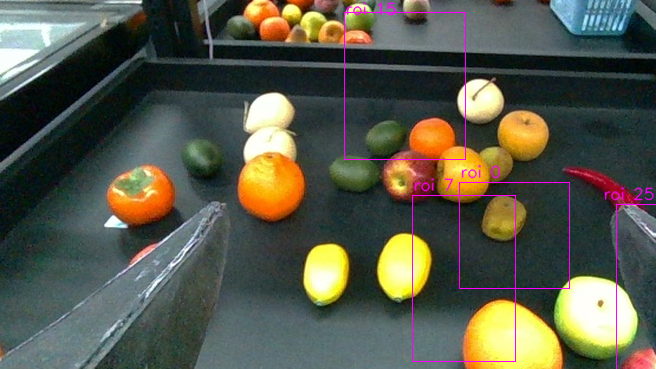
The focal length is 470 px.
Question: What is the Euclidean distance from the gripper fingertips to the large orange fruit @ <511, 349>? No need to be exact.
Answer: approx. 0.42 meters

